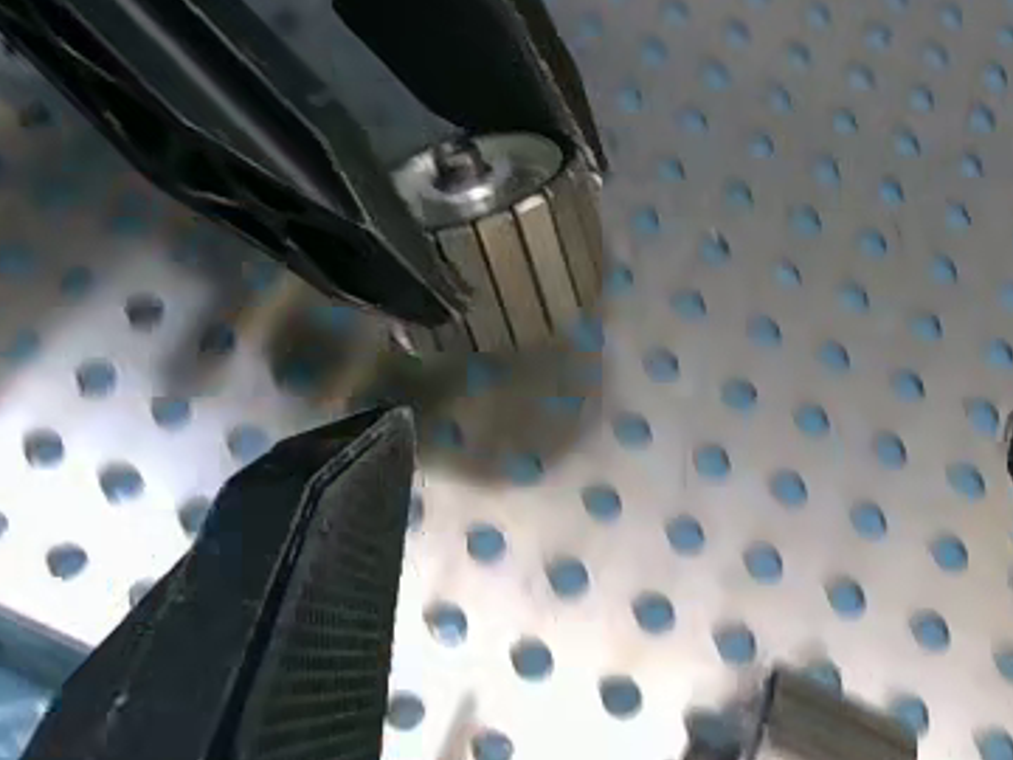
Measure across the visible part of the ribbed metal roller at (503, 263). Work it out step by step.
Real size ≈ 3.5 cm
Edges: (492, 137), (511, 347)
Apparent size = √((511 − 492)² + (347 − 137)²) = 211 px
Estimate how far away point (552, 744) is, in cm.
17.2
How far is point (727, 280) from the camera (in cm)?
21.9
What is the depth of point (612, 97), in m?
0.24
